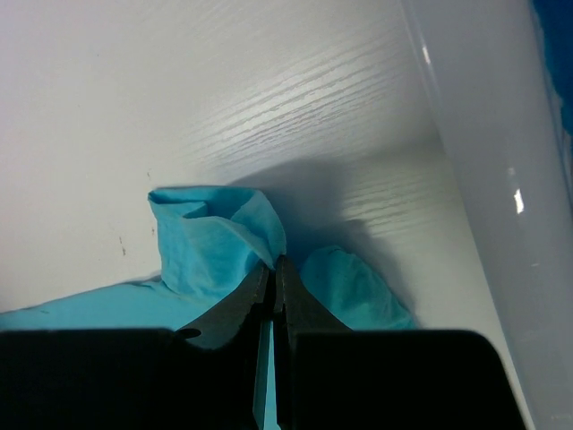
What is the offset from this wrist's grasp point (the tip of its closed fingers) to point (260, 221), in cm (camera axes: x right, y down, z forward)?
(-0.9, -1.7, 3.7)

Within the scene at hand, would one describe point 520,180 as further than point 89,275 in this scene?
No

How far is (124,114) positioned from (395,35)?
0.518 ft

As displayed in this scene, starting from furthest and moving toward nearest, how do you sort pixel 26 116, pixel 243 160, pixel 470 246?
pixel 26 116
pixel 243 160
pixel 470 246

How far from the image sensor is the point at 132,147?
0.221 metres

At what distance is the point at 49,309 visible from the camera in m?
0.380

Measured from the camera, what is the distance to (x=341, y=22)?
0.473ft

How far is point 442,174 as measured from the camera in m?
0.159

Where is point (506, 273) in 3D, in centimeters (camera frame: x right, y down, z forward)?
(10.6, 2.7, 17.0)

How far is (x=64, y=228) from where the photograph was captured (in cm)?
29.5

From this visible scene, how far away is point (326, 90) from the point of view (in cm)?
16.0

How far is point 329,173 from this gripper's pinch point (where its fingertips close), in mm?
58

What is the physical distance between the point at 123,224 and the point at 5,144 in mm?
111

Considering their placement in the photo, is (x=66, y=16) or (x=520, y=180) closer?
(x=520, y=180)

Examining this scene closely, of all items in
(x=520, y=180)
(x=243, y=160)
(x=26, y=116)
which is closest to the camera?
(x=520, y=180)

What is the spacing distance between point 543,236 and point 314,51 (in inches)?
5.11

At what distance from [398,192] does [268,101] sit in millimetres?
77

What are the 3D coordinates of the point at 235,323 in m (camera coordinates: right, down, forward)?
(-0.012, 0.024, 0.079)

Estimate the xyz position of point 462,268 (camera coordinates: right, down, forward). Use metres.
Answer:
(0.088, 0.026, 0.177)

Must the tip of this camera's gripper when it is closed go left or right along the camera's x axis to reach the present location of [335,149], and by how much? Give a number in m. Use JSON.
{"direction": "right", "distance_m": 0.028}

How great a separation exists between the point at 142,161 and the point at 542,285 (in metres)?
0.230

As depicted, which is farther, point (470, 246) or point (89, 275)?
point (89, 275)

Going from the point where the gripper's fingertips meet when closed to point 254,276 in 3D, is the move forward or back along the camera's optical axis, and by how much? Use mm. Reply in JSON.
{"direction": "back", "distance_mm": 33}

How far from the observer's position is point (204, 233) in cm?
20.8

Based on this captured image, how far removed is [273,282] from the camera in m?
0.115

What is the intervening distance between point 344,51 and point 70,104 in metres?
0.178

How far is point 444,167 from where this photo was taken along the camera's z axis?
0.157 meters
